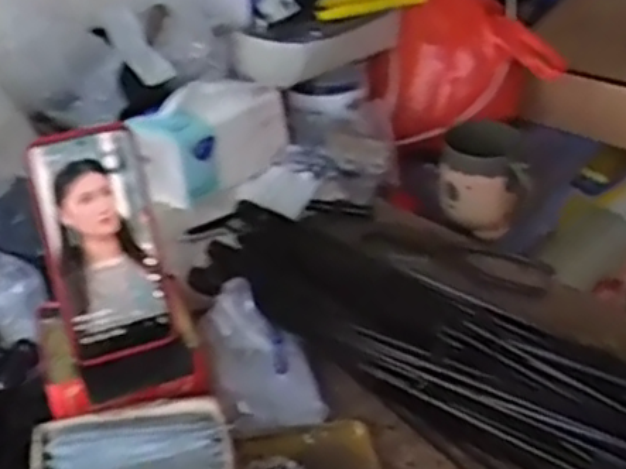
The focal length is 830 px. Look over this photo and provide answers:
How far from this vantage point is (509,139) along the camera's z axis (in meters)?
0.926

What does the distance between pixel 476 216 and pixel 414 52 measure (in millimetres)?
227

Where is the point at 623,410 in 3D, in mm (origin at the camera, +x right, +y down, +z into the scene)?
(211, 119, 596)

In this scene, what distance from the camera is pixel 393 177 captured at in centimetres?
92.4

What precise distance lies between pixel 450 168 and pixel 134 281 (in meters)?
0.414

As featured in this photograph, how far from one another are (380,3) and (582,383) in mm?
508

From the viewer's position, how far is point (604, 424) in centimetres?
58.5

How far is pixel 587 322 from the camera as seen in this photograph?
0.737 metres

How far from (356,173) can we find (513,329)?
30.1 centimetres

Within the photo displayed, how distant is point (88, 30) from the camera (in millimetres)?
902

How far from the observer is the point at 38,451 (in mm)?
559

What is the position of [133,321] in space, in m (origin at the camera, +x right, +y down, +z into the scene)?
(-0.132, 0.063, 0.602)

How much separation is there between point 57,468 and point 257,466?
138mm

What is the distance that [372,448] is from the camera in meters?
0.603

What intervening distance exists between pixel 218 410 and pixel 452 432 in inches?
6.63

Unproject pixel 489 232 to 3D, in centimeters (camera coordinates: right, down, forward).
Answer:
(19.3, -0.4, 93.6)

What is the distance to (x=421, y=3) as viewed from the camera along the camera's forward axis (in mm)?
982

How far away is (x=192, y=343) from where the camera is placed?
631 mm
